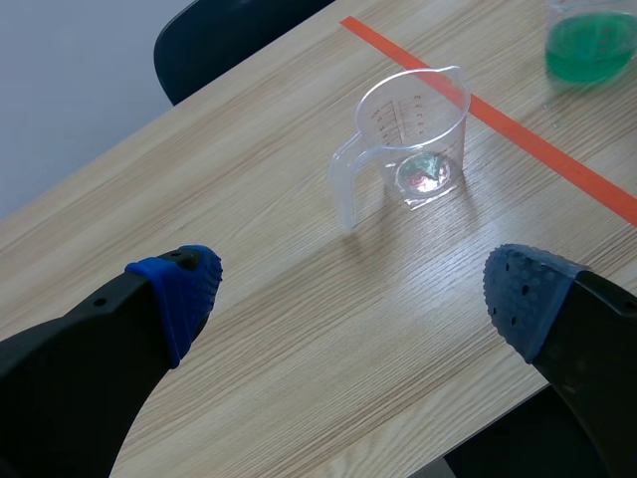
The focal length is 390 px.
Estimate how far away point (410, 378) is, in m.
0.29
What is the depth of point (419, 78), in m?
0.34
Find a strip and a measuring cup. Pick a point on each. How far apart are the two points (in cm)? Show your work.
Strip: at (564, 164), depth ≈ 33.9 cm
Measuring cup: at (410, 119), depth ≈ 37.2 cm
Offset across the image ≈ 13.7 cm
Depth offset = 37.2 − 33.9 = 3.3 cm
Straight-line distance = √(offset across the image² + depth offset²) = √(13.7² + 3.3²) = 14.1 cm
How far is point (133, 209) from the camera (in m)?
0.52
